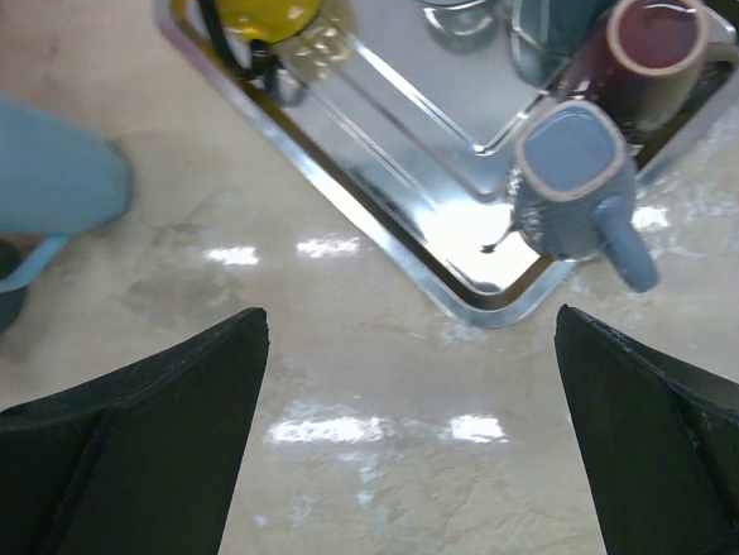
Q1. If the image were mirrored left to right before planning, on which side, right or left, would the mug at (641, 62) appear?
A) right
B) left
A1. B

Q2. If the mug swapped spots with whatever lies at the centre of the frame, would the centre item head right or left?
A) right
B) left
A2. A

